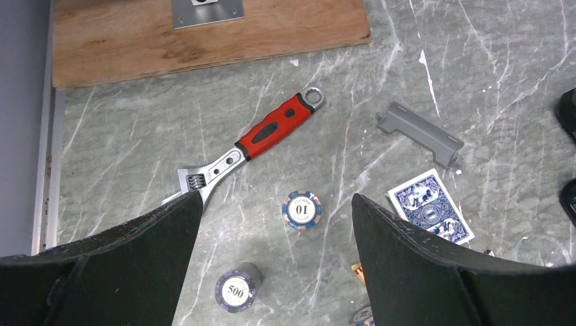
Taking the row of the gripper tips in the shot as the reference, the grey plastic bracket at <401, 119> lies above it.
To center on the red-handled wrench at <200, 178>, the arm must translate left.
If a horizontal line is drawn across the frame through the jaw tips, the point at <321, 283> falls below it.
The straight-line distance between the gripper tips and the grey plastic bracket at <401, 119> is 28.6 centimetres.
